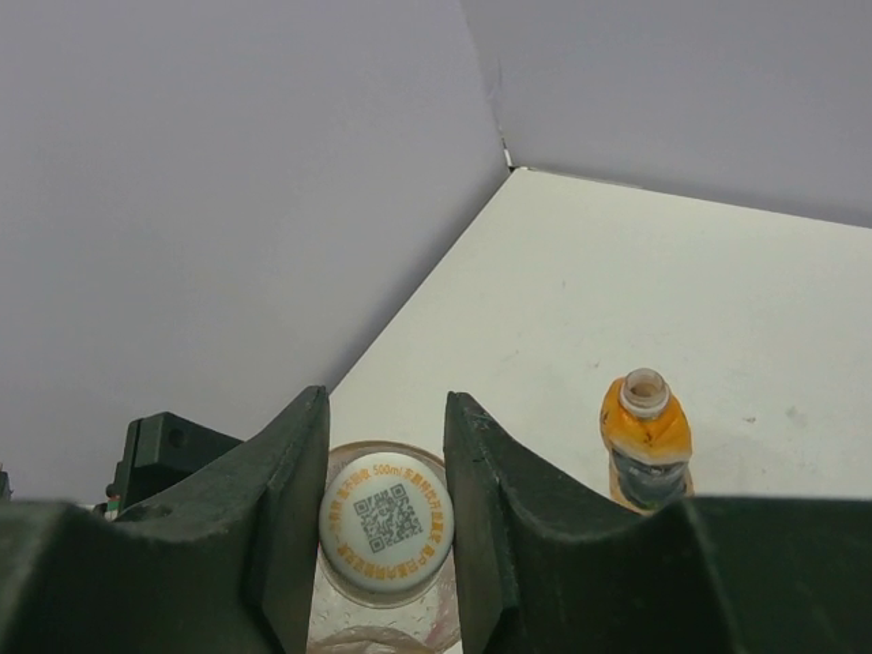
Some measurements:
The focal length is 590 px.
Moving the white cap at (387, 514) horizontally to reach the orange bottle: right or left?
right

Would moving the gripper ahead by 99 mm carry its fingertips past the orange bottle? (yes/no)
no

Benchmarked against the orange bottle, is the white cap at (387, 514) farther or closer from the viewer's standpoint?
closer

